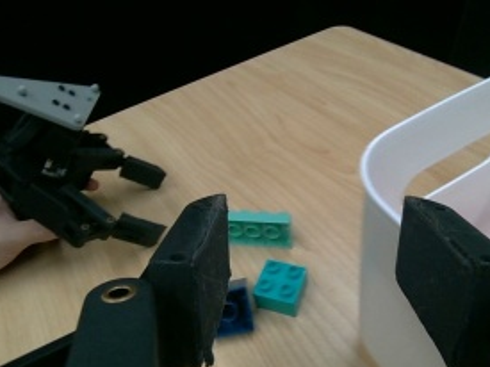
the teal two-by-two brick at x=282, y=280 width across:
3.5cm
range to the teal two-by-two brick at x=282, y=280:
28.0cm
